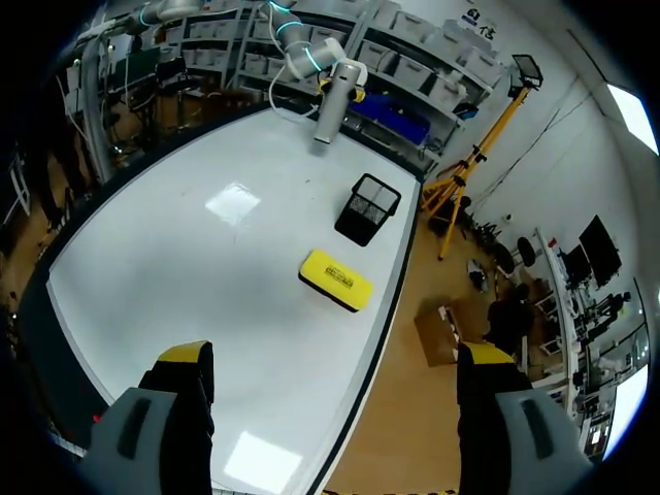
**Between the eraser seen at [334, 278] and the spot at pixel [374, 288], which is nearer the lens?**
The eraser seen at [334, 278] is closer to the camera.

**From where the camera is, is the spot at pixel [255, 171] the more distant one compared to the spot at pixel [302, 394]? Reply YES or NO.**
YES

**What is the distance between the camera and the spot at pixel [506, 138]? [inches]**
The depth is 59.4 inches.

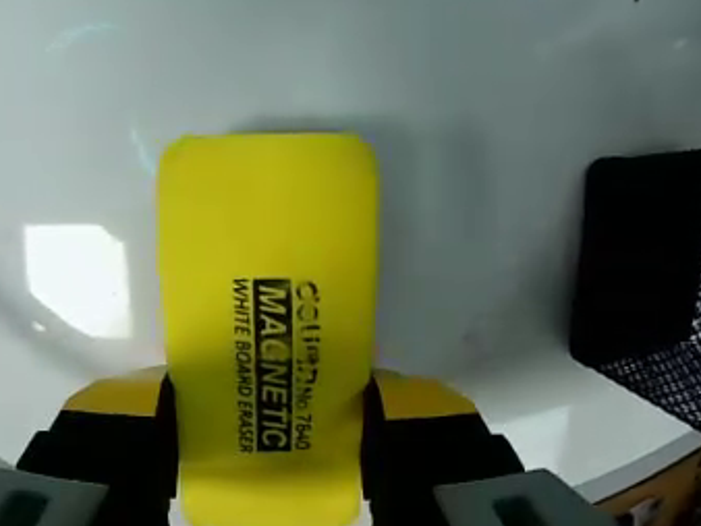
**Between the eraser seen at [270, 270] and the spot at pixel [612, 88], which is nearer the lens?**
The eraser seen at [270, 270] is closer to the camera.

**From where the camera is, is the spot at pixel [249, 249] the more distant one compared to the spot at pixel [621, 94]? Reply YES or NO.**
NO

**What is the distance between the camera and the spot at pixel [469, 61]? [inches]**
The depth is 4.8 inches.

